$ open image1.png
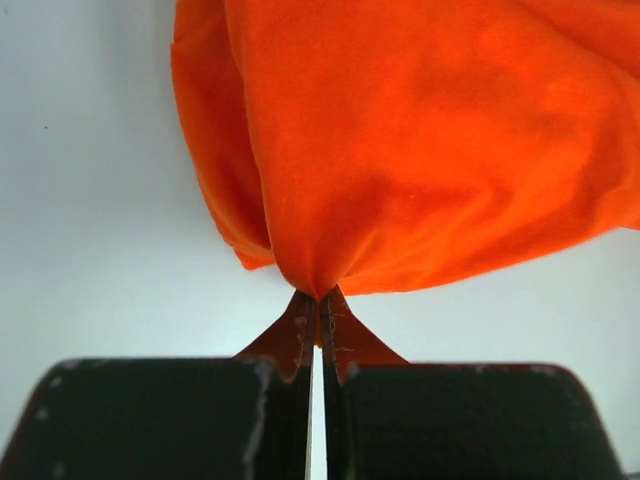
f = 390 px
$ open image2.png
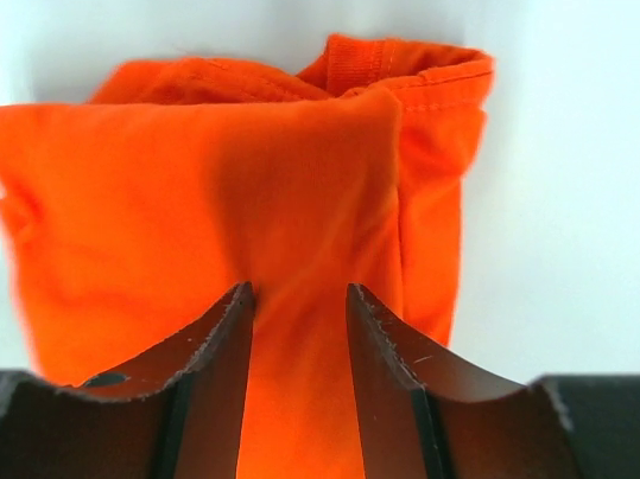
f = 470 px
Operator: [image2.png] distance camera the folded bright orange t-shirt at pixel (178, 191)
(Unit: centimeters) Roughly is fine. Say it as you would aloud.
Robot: Sixteen centimetres
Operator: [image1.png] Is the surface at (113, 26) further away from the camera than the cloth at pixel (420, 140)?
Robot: No
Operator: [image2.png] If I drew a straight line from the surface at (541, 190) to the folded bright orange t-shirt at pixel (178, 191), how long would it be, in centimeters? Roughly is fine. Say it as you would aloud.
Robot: Fourteen centimetres
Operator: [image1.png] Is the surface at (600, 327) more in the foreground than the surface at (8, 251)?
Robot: No
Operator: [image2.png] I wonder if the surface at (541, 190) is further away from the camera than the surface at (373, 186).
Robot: Yes
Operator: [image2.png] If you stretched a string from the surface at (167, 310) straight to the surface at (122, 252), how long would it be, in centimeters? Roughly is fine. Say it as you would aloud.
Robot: Three centimetres
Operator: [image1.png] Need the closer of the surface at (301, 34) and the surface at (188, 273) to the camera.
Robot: The surface at (301, 34)
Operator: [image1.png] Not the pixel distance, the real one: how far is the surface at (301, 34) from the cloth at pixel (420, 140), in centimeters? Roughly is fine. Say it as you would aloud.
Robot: Six centimetres
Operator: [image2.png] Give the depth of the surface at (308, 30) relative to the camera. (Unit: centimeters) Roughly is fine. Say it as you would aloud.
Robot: Nineteen centimetres
